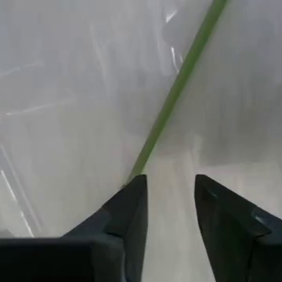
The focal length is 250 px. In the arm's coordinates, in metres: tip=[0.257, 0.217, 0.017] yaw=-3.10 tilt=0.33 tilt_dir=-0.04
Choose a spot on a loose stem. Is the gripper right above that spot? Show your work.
Loose stem: at (172, 94)
Going straight down, the gripper lands at: (181, 167)
Offset right in the picture: about -0.004 m
Offset up in the picture: about 0.037 m
Picture right, in the arm's axes = (cos(yaw), sin(yaw)) = (cos(-3.10), sin(-3.10)) = (-0.999, -0.042)
Picture up, in the arm's axes = (-sin(yaw), cos(yaw)) = (0.042, -0.999)
Move = offset right * picture right + offset up * picture up = -0.004 * (-0.999, -0.042) + 0.037 * (0.042, -0.999) = (0.006, -0.037) m
Target = tip + move = (0.257, 0.217) + (0.006, -0.037) = (0.263, 0.180) m
Distance to move = sqrt(0.006^2 + (-0.037)^2) = 0.037 m
Lined up (within 0.02 m)? 0.037 >= 0.02, so no
